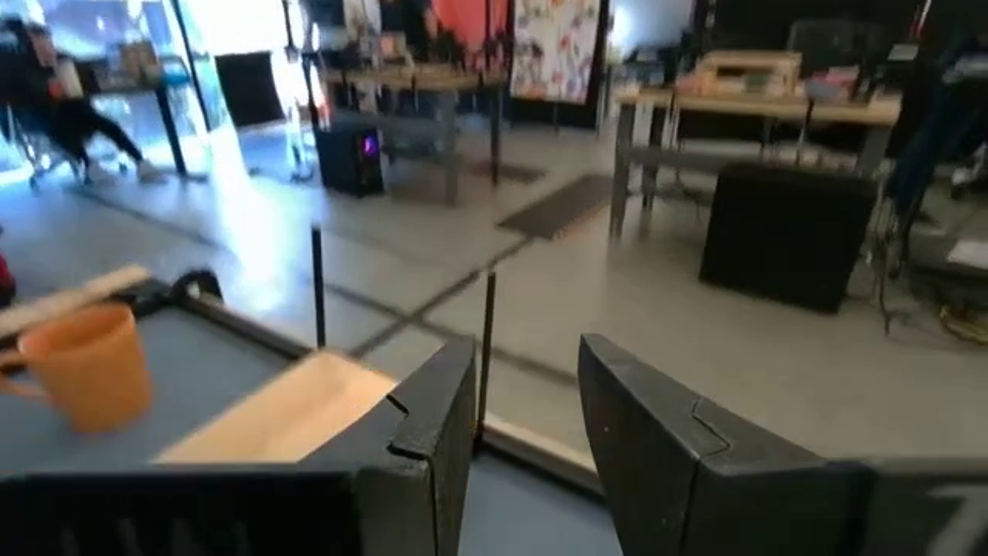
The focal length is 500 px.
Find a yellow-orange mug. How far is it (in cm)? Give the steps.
Pixel: (81, 352)
Edge pixels: (57, 318), (88, 431)
Span in pixels = sqrt((88 - 57)**2 + (431 - 318)**2) = 117 px
True span ~ 10.6 cm
Depth = focal length * true span / span in pixels = 500 * 10.6 / 117 = 45.3 cm
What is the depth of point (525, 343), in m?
1.957
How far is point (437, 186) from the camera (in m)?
3.413
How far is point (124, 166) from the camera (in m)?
3.146
